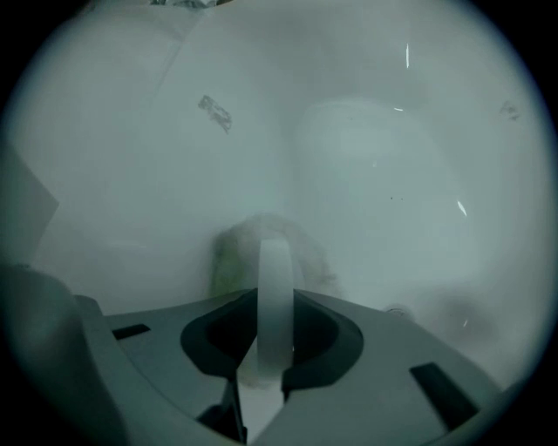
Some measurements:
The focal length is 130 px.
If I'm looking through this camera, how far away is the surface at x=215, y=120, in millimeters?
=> ~147 mm.
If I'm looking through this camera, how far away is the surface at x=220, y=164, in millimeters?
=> ~156 mm.
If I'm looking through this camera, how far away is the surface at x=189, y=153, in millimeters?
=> ~119 mm.
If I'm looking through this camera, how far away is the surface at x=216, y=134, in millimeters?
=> ~150 mm.
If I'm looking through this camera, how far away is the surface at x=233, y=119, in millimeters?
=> ~176 mm.
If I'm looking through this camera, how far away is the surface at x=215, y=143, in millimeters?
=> ~150 mm.
